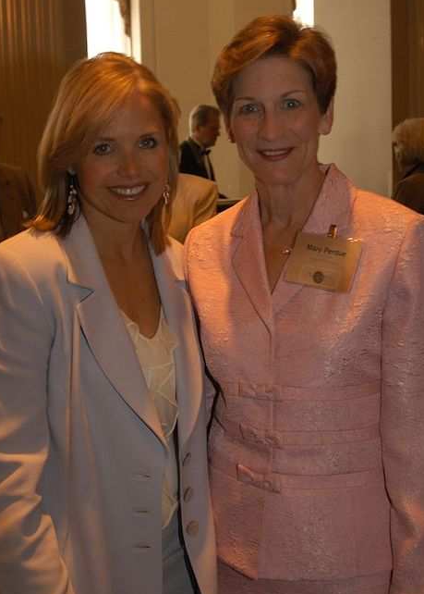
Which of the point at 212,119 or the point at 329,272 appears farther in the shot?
the point at 212,119

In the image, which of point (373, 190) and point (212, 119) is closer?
point (212, 119)

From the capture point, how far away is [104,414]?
5.40 feet

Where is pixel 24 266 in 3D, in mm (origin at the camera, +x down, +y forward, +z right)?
(-58, 1587, -349)

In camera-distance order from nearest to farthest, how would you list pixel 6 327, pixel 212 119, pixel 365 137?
pixel 6 327, pixel 212 119, pixel 365 137

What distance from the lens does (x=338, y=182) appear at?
186 centimetres

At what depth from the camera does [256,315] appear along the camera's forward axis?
179 cm

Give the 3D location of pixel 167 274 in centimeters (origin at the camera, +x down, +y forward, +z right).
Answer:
(-5, 190, -10)

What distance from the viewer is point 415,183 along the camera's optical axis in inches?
208

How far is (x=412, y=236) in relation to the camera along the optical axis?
1.67 metres

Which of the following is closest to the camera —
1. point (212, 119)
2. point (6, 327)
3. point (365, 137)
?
point (6, 327)

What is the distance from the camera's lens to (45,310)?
1.59 meters

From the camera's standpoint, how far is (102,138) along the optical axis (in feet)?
5.63

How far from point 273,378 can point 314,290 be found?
199 mm

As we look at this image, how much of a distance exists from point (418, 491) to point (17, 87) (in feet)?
15.4

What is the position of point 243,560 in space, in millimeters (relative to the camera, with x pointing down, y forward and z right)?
(551, 1785, 66)

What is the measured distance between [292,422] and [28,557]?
571 millimetres

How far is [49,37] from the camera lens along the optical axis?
5981 mm

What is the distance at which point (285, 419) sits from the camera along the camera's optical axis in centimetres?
173

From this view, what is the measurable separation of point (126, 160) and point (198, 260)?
331 millimetres

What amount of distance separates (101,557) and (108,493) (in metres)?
0.12

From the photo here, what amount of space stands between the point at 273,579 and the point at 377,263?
0.68 meters

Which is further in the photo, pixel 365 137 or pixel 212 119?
pixel 365 137
